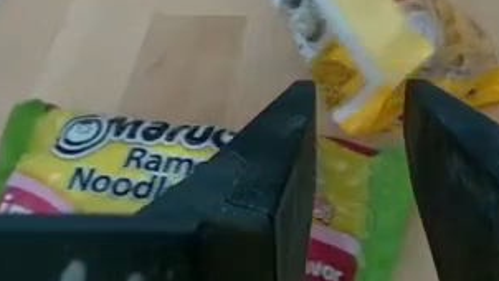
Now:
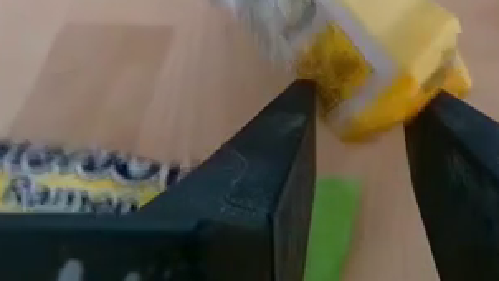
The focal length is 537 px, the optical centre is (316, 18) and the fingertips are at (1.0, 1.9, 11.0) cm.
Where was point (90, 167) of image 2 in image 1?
[191, 139]
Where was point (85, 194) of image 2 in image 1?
[189, 161]
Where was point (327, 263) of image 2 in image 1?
[388, 236]
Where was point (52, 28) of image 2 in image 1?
[144, 19]
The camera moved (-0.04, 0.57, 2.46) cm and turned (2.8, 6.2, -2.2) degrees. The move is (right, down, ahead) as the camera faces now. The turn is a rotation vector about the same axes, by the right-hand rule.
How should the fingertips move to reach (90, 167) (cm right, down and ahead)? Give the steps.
Match in image 1: (191, 139)
Lens distortion: small
Without the rotation = (191, 139) rotated by (-2.8, -6.2, 2.2) degrees = (121, 165)
Shift in x = 121 - 90 = 31 px
Pixels from centre = 121 - 316 = -195 px
Depth = (focal length * move right - pixels from centre * move ahead) / shift = (537 * (-0.04) - (-195) * 2.46) / 31 = (-21.48 - (-479.7)) / 31 = 458.22 / 31 = 14.8 cm
Right of the camera = (x - centre x) * depth / focal length = (90 - 316) * 14.8 / 537 = -6.2 cm
Down from the camera = (y - centre y) * depth / focal length = (167 - 18) * 14.8 / 537 = 4.1 cm
Offset = (right, down, depth) - fingertips = (-6.2, 4.1, 14.8) - (1.0, 1.9, 11.0) = (-7.2, 2.2, 3.8) cm
Between the fingers? no
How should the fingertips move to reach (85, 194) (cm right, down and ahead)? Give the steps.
Match in image 1: (189, 161)
Lens distortion: small
Without the rotation = (189, 161) rotated by (-2.8, -6.2, 2.2) degrees = (117, 188)
Shift in x = 117 - 85 = 32 px
Pixels from centre = 117 - 316 = -199 px
Depth = (focal length * move right - pixels from centre * move ahead) / shift = (537 * (-0.04) - (-199) * 2.46) / 32 = (-21.48 - (-489.54)) / 32 = 468.06 / 32 = 14.6 cm
Right of the camera = (x - centre x) * depth / focal length = (85 - 316) * 14.6 / 537 = -6.3 cm
Down from the camera = (y - centre y) * depth / focal length = (194 - 18) * 14.6 / 537 = 4.8 cm
Offset = (right, down, depth) - fingertips = (-6.3, 4.8, 14.6) - (1.0, 1.9, 11.0) = (-7.3, 2.9, 3.6) cm
Between the fingers? no
